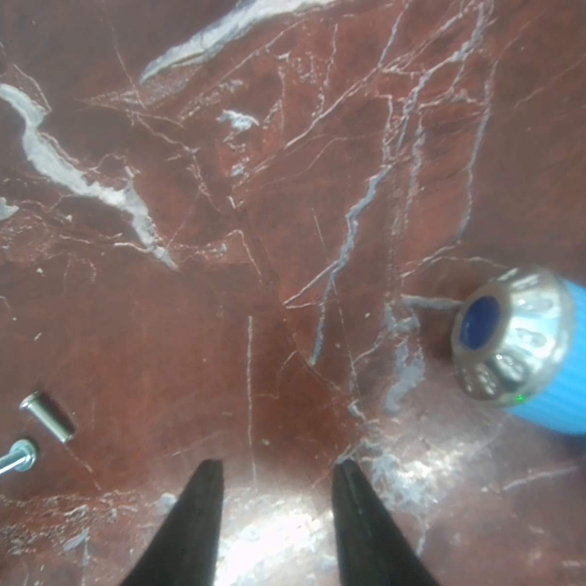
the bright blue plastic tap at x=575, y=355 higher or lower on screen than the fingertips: Higher.
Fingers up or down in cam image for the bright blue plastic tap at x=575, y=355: Up.
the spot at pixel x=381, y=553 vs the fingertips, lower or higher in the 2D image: Lower.
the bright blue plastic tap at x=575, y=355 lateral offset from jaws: 3in right.
